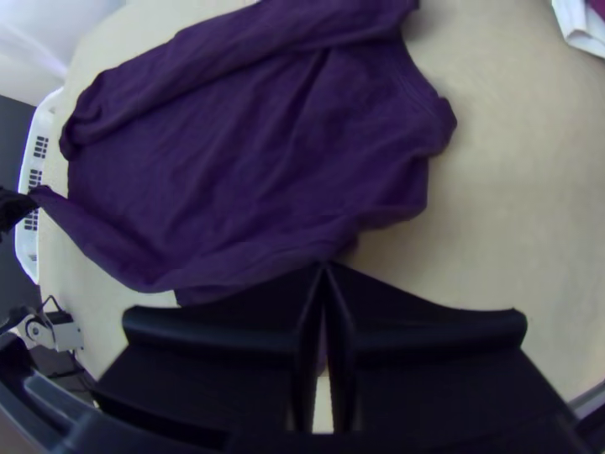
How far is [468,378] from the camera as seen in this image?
3.5 centimetres

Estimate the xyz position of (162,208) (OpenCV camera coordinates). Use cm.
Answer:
(-14.0, -1.5, 26.5)

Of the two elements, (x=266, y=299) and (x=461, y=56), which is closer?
(x=266, y=299)

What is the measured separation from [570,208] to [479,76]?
0.124 meters

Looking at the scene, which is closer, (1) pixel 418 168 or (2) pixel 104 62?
(1) pixel 418 168

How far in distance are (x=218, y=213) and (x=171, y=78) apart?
153 mm

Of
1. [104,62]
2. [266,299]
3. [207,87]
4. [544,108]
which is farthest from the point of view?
[104,62]

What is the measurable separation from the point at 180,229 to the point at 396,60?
0.777 ft

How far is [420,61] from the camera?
0.183 m

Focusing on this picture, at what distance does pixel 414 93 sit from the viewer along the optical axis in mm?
179

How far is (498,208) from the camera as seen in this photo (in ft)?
0.544

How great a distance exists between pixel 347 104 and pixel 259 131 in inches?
3.00

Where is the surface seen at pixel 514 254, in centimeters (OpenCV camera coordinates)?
(14.6, 2.4, 16.1)

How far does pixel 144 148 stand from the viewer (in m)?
0.283

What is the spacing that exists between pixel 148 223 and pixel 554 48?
0.422 metres

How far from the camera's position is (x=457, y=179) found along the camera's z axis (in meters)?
0.178

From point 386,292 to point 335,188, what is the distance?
144mm

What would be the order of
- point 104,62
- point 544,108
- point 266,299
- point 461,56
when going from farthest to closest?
point 104,62
point 461,56
point 544,108
point 266,299

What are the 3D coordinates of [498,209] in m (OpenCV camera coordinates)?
(0.135, -0.008, 0.166)

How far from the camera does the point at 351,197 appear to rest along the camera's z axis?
0.642ft

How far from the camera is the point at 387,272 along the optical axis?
198mm

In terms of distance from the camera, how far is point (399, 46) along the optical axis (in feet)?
0.599
